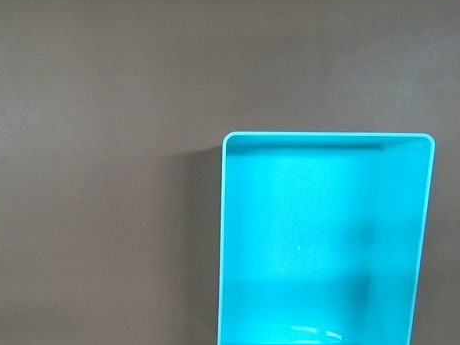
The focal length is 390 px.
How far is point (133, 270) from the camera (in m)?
0.57
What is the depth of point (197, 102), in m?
0.53
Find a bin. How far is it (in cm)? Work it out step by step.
Location: (415, 257)
Edge pixels: (220, 257), (420, 263)
Span in the image = sqrt((420 - 220)^2 + (263 - 257)^2) = 200 px
True span ≈ 25.2 cm
Depth = focal length * true span / span in the image = 390 * 25.2 / 200 = 49.1 cm
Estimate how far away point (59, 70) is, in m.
0.52
